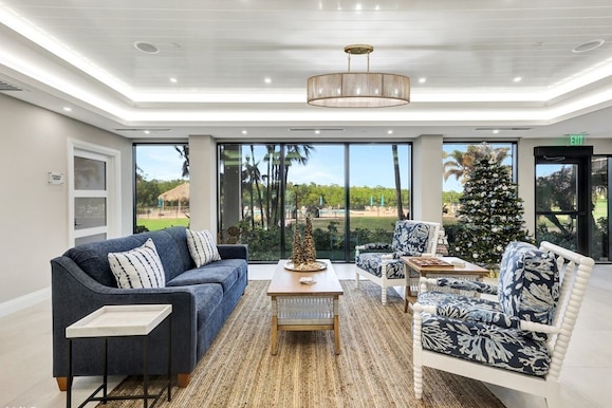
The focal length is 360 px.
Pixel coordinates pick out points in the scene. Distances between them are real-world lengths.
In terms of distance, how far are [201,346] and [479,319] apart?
6.60 ft

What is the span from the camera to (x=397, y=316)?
406 cm

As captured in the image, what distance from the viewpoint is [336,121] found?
578cm

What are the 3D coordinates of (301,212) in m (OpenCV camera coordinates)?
(-0.09, 0.18, 7.27)

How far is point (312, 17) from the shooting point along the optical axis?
298 cm

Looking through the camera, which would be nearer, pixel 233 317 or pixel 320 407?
pixel 320 407

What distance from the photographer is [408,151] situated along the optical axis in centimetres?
724

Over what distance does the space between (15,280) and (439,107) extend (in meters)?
6.13

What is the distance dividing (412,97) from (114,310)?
15.8 feet

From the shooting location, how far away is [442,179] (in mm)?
6705

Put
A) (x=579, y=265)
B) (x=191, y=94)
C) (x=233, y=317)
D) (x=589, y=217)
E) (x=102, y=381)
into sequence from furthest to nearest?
(x=589, y=217) → (x=191, y=94) → (x=233, y=317) → (x=102, y=381) → (x=579, y=265)

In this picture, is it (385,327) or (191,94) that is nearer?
(385,327)

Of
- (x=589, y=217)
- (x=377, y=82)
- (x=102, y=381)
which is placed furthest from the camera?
(x=589, y=217)

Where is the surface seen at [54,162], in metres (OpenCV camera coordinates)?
(-3.48, -0.58, 4.89)

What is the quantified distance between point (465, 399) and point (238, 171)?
225 inches

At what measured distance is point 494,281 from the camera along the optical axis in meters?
5.87

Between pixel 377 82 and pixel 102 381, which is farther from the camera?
pixel 377 82

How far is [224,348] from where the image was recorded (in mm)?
3200

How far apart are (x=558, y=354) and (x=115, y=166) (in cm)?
688

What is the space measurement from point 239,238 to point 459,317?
5404mm

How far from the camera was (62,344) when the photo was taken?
2432 mm

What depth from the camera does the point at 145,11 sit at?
286cm

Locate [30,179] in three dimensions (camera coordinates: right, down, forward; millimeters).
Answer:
(-3482, -315, 4466)
